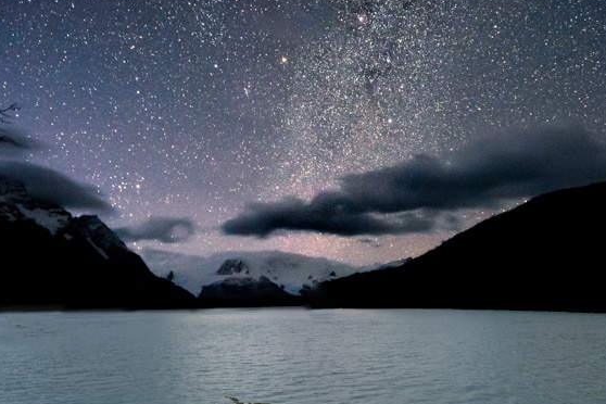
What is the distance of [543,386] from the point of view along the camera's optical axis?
60.3 m

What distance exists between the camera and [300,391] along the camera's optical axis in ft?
186

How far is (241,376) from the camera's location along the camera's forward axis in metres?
71.9

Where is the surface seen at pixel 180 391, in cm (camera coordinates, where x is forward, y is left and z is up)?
(5643, 1386, -2169)

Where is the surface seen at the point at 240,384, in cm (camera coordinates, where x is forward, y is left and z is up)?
(6364, 795, -2370)

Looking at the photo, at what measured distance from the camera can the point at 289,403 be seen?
4892cm

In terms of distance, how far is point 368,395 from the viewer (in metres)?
53.0

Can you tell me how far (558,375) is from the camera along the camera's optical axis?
69.8 metres

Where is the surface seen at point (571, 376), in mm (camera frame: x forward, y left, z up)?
(68750, -38428, -24815)

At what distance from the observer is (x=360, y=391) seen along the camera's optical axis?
56.0 m

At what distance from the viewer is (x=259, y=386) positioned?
2480 inches

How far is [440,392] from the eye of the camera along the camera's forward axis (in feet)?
183
